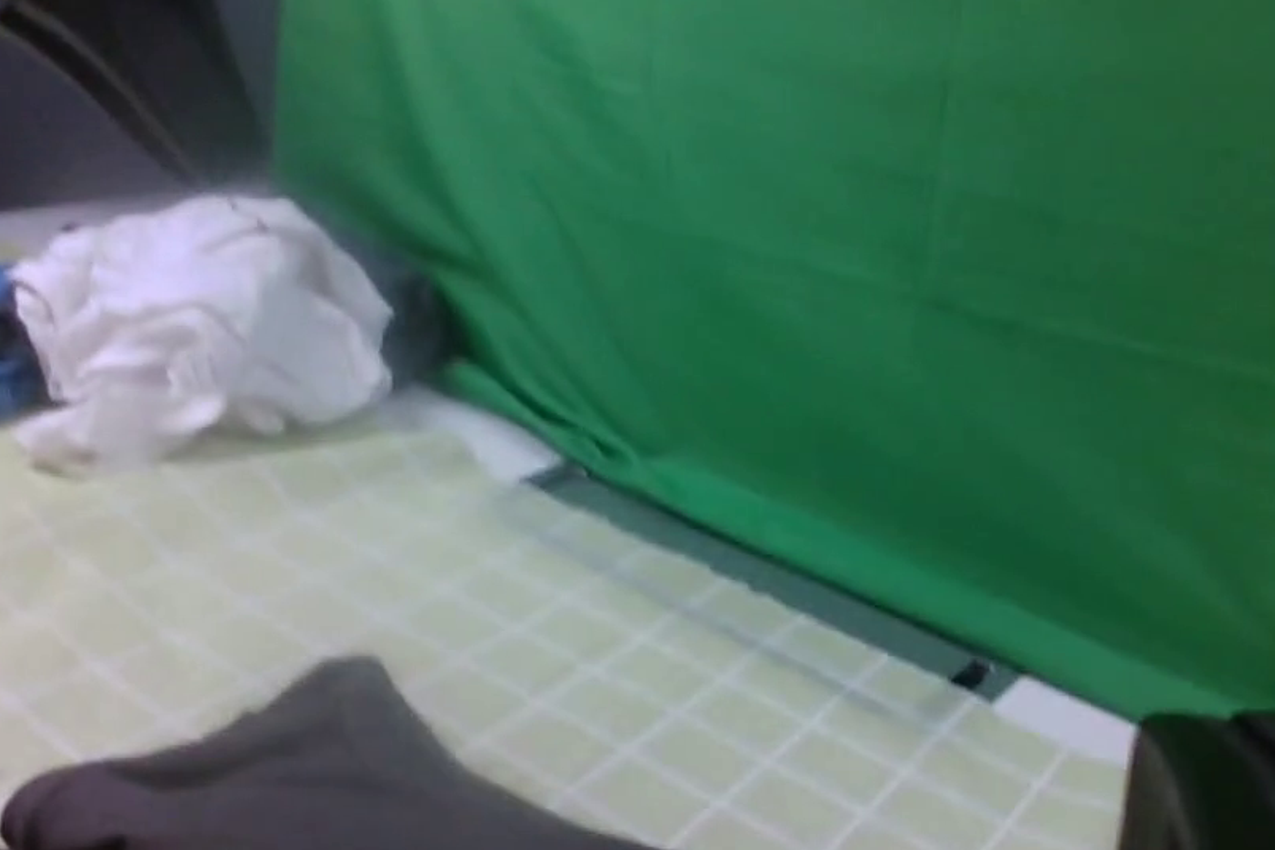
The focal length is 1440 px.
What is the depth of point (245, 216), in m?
0.86
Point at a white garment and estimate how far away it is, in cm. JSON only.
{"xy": [191, 328], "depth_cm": 77.1}
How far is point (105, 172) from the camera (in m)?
1.15
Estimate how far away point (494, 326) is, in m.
0.92
